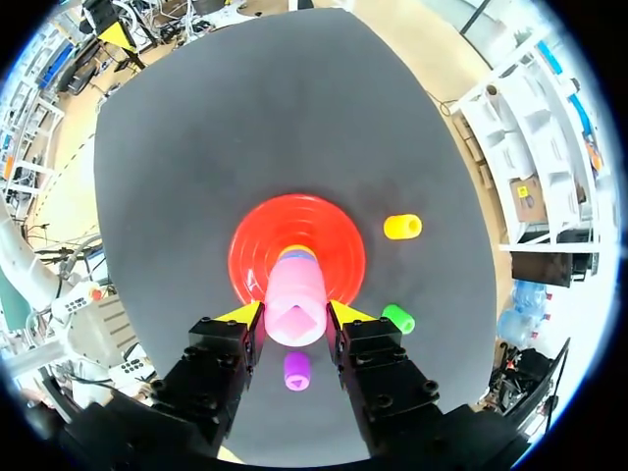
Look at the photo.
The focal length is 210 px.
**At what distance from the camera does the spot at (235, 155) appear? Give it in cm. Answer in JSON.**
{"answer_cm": 26.5}

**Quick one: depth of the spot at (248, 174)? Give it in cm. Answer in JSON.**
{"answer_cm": 26.5}

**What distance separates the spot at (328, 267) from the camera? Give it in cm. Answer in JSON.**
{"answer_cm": 24.1}

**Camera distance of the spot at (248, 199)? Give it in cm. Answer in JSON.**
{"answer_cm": 26.3}

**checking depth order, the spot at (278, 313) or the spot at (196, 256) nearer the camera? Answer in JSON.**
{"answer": "spot at (278, 313)"}

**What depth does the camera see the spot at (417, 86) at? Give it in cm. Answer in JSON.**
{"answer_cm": 28.4}

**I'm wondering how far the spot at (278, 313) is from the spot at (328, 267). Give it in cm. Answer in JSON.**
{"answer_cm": 15.4}

